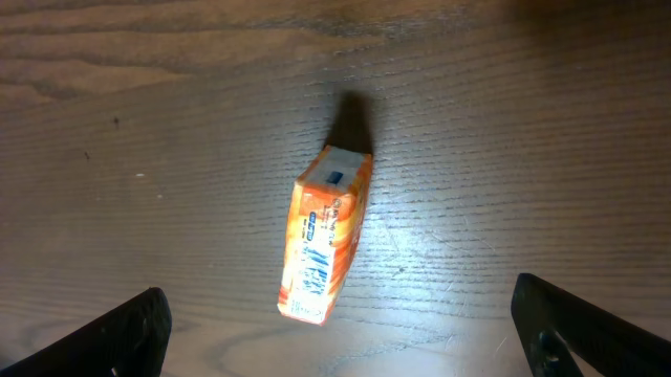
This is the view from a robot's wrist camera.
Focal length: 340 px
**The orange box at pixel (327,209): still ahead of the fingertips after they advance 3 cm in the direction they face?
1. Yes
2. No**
1. Yes

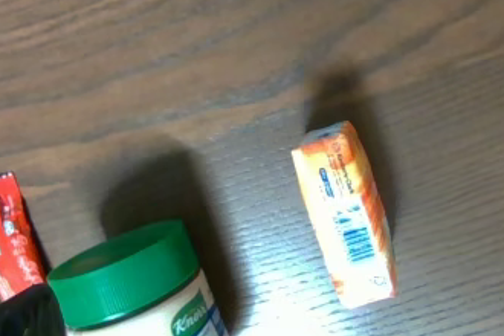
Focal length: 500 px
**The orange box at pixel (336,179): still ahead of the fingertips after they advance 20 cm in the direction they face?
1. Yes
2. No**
2. No

